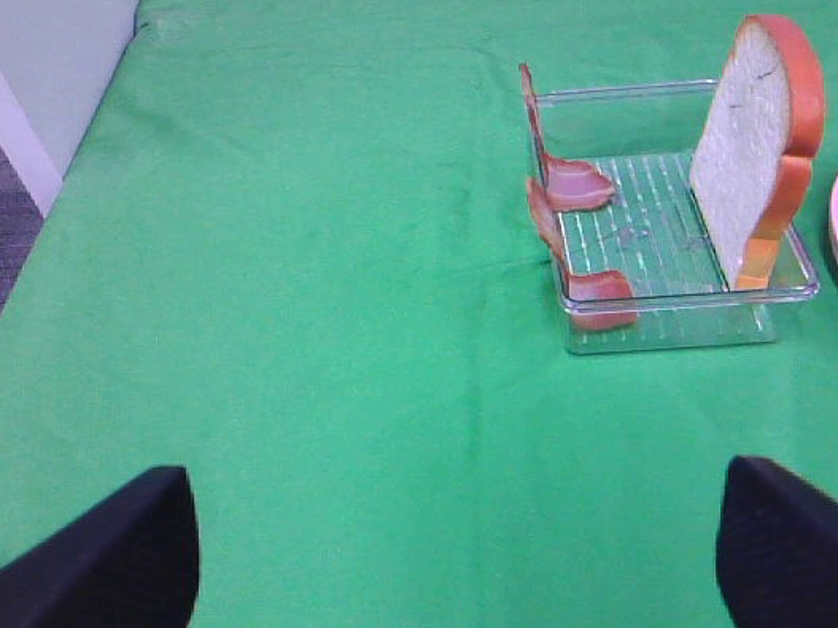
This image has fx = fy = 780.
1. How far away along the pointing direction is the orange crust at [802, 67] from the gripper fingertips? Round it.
29 centimetres
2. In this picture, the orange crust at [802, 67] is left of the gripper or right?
Right
